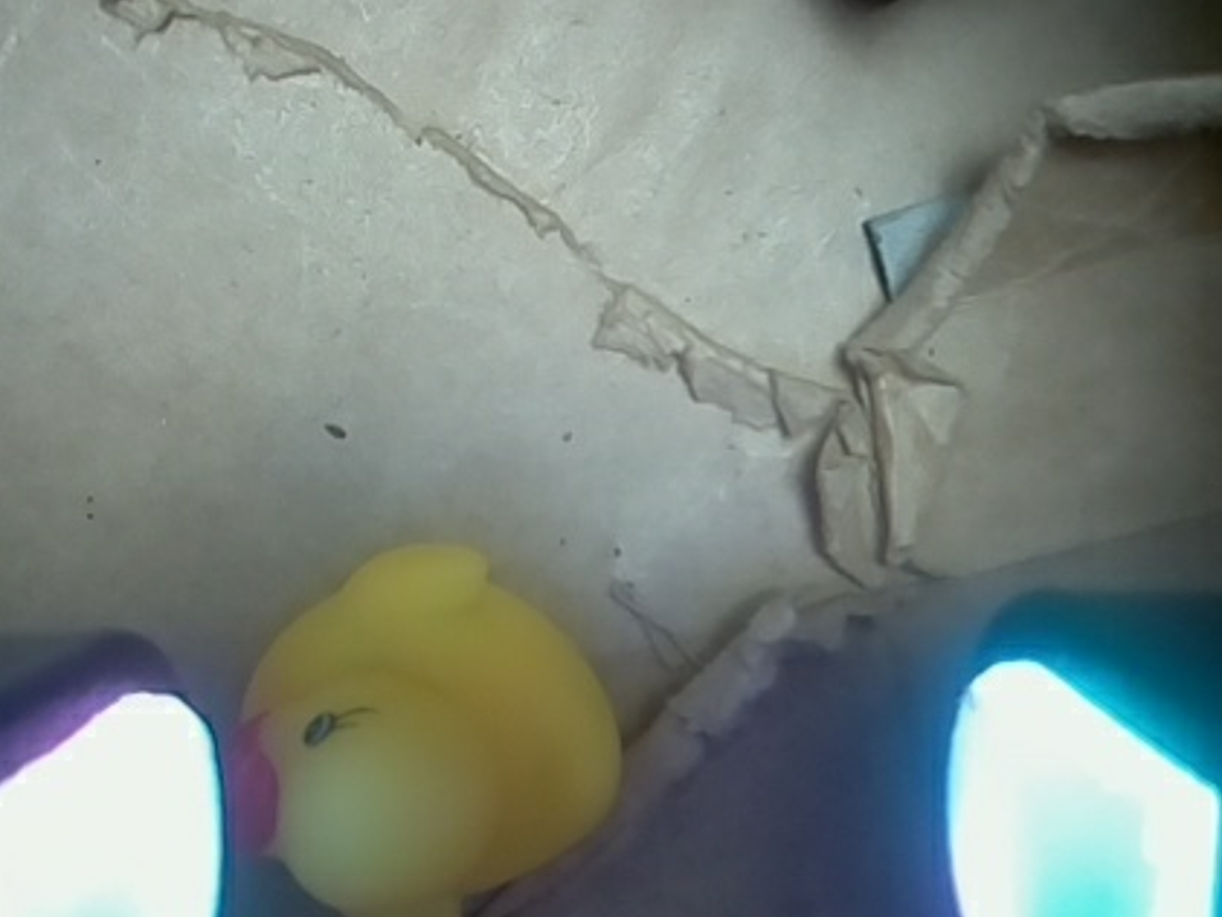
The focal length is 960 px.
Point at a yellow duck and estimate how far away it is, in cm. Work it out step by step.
Pixel: (425, 750)
Opposite edges: (293, 876), (547, 621)
Span in the image = √((547 - 293)² + (876 - 621)²) = 360 px
True span ≈ 3.0 cm
Distance = focal length · true span / span in the image = 960 · 3.0 / 360 = 8.0 cm
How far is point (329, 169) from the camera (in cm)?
9.7
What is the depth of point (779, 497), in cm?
9.8
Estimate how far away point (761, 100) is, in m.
0.100
